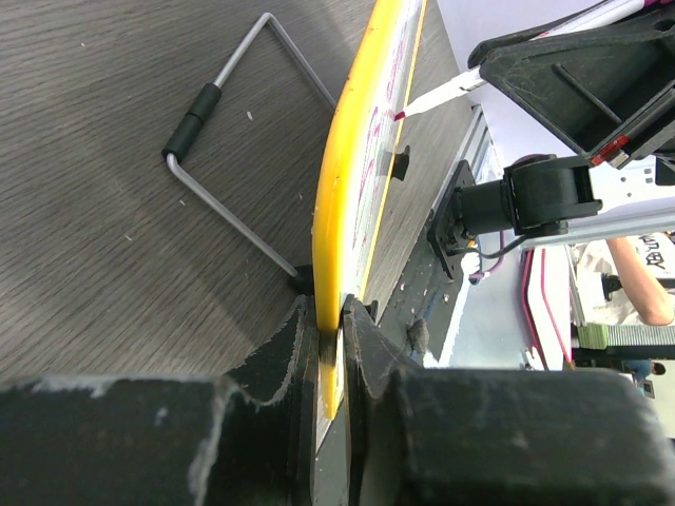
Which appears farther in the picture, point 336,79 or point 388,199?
point 388,199

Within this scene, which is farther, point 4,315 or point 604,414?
point 4,315

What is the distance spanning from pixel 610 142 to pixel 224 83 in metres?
0.217

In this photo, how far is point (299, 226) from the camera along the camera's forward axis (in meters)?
0.275

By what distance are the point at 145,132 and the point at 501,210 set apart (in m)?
0.396

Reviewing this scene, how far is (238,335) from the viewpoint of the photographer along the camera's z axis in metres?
0.222

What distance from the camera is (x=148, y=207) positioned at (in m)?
0.190

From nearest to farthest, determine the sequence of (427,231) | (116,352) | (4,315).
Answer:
(4,315) < (116,352) < (427,231)

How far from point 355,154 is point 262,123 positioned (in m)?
0.204

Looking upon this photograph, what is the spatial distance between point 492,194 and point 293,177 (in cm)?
29.1

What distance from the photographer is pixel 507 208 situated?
18.53 inches

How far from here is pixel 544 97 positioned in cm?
21.5

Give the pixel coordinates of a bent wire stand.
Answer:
(227, 212)

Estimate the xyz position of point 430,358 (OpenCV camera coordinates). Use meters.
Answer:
(0.092, 0.103, 0.411)

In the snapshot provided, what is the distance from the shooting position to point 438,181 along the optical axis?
1.662 ft

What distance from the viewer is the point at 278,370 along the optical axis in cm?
8.1

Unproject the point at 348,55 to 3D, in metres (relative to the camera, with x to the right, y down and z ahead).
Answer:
(0.009, -0.180, 0.370)

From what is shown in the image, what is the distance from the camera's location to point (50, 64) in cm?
16.5
